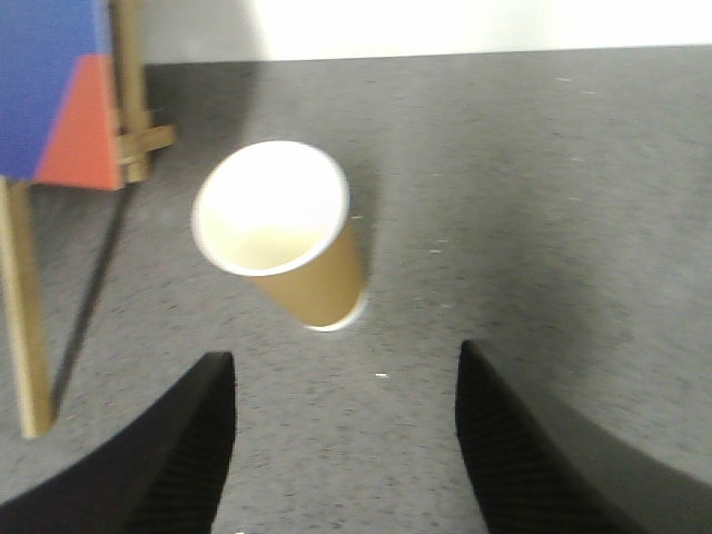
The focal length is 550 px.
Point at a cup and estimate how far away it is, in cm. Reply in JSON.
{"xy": [270, 208], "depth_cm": 34.8}
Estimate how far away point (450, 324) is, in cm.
39.5
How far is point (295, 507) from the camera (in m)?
0.358
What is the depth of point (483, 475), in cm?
10.5
